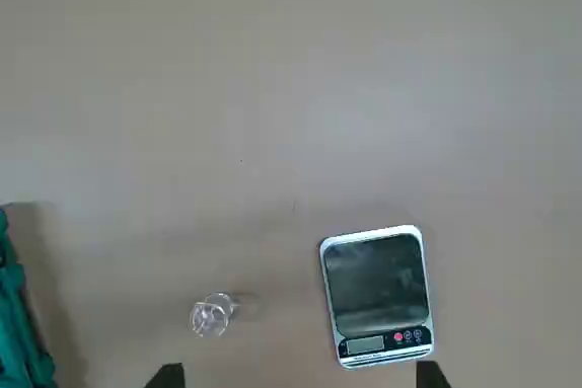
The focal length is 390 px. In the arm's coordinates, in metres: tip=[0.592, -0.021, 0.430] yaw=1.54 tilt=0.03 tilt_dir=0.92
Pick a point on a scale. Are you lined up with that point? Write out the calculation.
Scale: at (375, 276)
Spot straight below the gripper: (313, 226)
Error right in the picture ≈ 0.086 m
Error up in the picture ≈ -0.068 m
Picture right, in the arm's axes = (cos(yaw), sin(yaw)) = (cos(1.54), sin(1.54)) = (0.031, 1.000)
Picture up, in the arm's axes = (-sin(yaw), cos(yaw)) = (-1.000, 0.031)
Move = error right · picture right + error up · picture up = 0.086 · (0.031, 1.000) + (-0.068) · (-1.000, 0.031) = (0.071, 0.084) m
New position = tip + move = (0.592, -0.021) + (0.071, 0.084) = (0.663, 0.063) m
Distance to move = √(0.071² + 0.084²) = 0.110 m
Lined up (within 0.02 m)? 0.110 ≥ 0.02, so no
